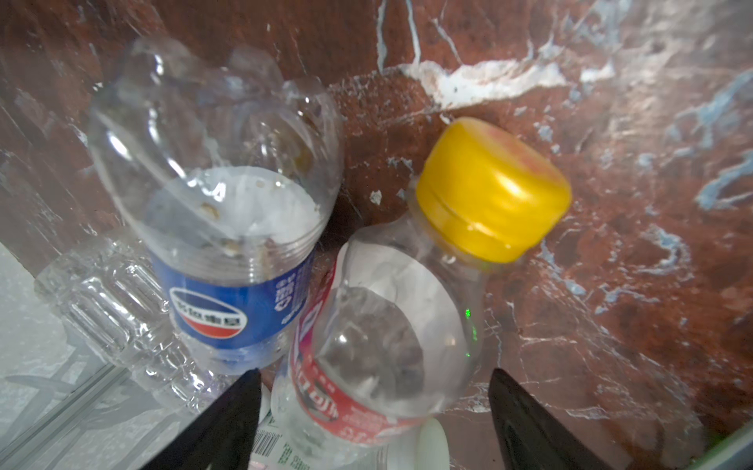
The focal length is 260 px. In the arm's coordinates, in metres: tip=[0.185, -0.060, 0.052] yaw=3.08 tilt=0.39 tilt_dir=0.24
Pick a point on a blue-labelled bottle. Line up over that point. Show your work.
Blue-labelled bottle: at (228, 227)
Spot straight below the gripper: (375, 382)
Error right in the image ≈ -0.035 m
Error up in the image ≈ 0.060 m
Image right, in the arm's axes = (cos(yaw), sin(yaw)) = (cos(3.08), sin(3.08)) = (-0.998, 0.062)
Image up, in the arm's axes = (-sin(yaw), cos(yaw)) = (-0.062, -0.998)
Move = error right × image right + error up × image up = -0.035 × (-0.998, 0.062) + 0.060 × (-0.062, -0.998) = (0.031, -0.062) m
Target = tip + move = (0.185, -0.060) + (0.031, -0.062) = (0.216, -0.122) m
Length of the move = √(0.031² + (-0.062)²) = 0.069 m
Lined up to begin with (within 0.02 m)? 0.069 ≥ 0.02, so no
